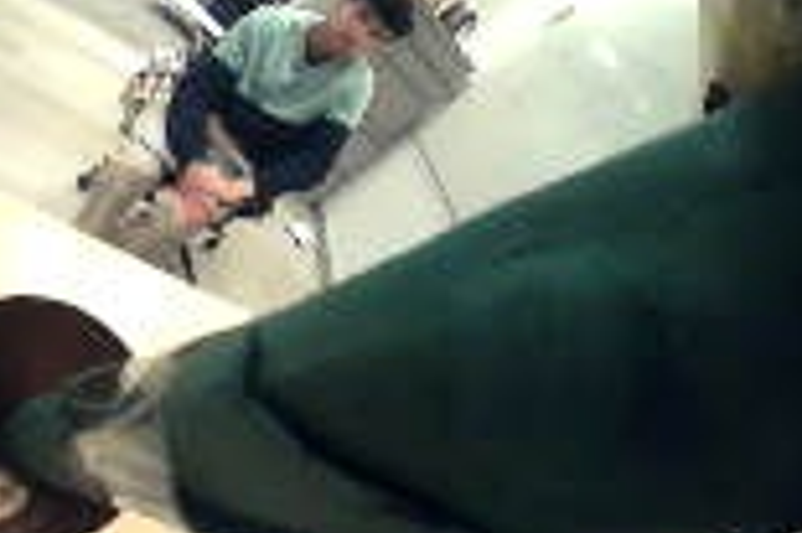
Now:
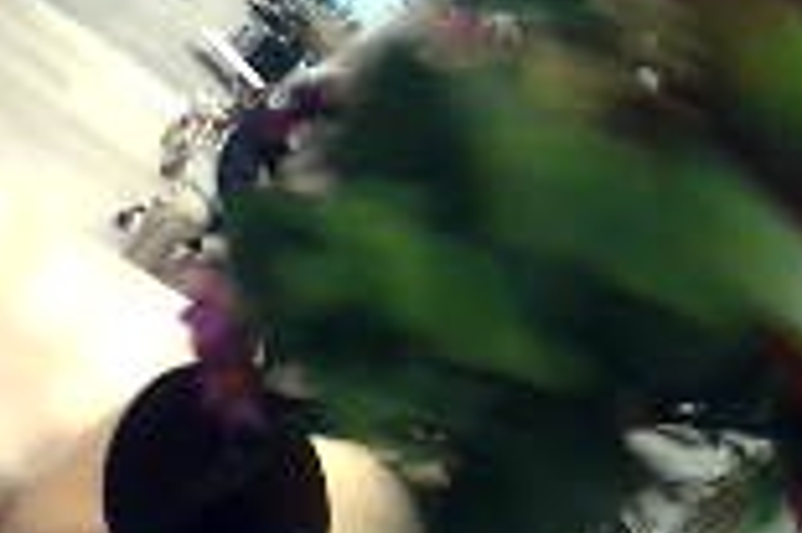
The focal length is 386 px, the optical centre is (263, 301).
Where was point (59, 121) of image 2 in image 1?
[14, 91]
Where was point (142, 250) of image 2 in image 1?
[94, 214]
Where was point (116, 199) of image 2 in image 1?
[74, 162]
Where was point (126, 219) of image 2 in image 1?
[85, 182]
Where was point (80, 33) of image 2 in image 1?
[31, 0]
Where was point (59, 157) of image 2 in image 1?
[16, 127]
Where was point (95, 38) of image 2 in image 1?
[48, 3]
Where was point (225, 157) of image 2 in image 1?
[174, 107]
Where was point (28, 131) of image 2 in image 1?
out of view
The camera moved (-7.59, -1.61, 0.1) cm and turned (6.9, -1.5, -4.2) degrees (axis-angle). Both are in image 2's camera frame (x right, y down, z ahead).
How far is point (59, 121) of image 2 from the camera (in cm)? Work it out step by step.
In image 1: (14, 91)
Lens distortion: too large to triangulate
Depth by eye ≈ 153.7 cm
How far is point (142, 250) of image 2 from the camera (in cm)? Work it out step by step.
In image 1: (94, 214)
Lens distortion: too large to triangulate
Depth by eye ≈ 98.0 cm
